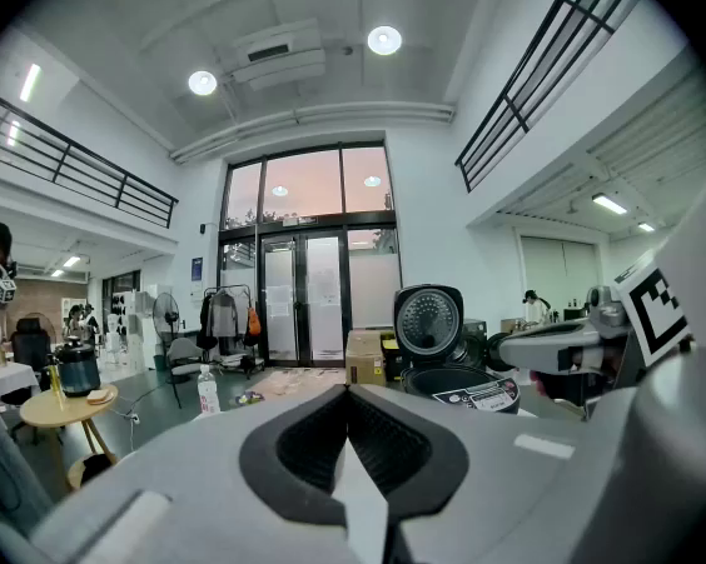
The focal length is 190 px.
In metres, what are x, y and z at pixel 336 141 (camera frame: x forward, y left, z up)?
(3.475, 0.318, 2.944)

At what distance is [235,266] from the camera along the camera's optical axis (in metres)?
3.309

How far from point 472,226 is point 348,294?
2.478 m

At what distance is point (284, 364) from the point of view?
3.062 metres

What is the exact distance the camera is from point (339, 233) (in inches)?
130.78

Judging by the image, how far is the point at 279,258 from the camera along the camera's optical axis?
328.8 cm

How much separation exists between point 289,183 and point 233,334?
3.091 meters

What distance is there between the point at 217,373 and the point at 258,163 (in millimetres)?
4349

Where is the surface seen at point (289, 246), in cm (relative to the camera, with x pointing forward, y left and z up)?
(330.5, 114.2, 64.9)

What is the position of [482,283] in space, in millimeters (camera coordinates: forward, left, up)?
(2871, -2190, 5)

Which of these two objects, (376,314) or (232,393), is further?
(376,314)

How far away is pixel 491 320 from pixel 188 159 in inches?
274.40

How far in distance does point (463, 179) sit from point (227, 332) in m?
5.082

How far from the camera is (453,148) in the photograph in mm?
3166

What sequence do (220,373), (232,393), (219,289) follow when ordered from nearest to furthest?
(232,393) → (220,373) → (219,289)

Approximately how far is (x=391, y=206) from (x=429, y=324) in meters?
3.161

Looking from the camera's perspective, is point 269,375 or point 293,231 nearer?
point 269,375

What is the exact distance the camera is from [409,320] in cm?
61.3

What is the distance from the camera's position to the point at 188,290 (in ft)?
9.611

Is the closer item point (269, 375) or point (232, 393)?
point (232, 393)

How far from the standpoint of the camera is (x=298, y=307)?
317.1 centimetres

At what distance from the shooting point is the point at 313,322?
3159 millimetres

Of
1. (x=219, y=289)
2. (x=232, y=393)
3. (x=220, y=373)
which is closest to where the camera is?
(x=232, y=393)
